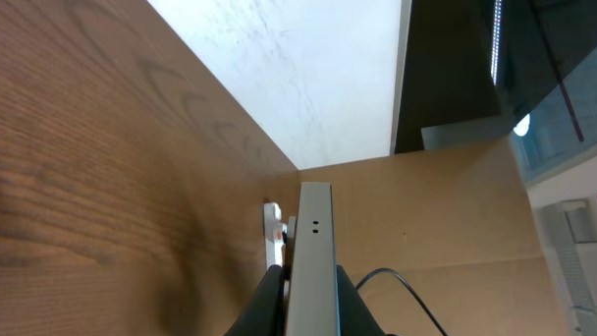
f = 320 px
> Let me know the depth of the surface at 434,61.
~27.9 inches.
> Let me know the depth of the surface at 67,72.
~12.2 inches.
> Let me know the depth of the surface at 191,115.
~20.9 inches.
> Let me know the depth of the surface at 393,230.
~43.4 inches.
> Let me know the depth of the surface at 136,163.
~15.2 inches.
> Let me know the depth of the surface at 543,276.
~36.7 inches.
